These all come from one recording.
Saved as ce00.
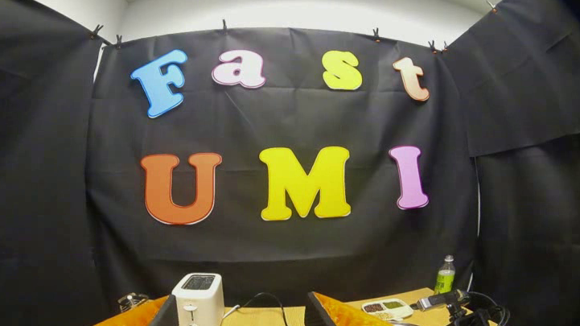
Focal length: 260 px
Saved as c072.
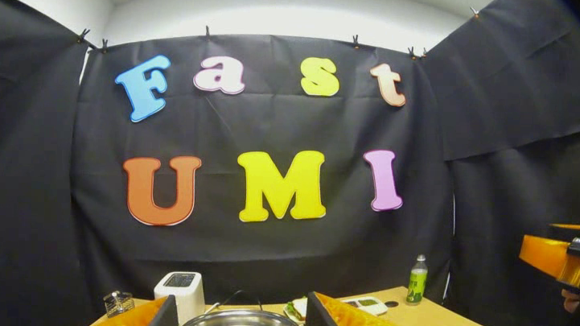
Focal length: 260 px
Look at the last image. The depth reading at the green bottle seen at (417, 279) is 673 mm.
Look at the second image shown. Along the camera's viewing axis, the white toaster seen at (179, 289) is 565 mm out.
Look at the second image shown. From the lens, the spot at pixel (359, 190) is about 1008 mm away.
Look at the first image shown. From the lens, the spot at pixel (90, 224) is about 735 mm away.
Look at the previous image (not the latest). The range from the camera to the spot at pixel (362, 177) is 962 mm.
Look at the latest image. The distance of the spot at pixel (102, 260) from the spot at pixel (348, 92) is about 1351 mm.
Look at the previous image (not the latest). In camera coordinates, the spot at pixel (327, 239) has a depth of 890 mm.
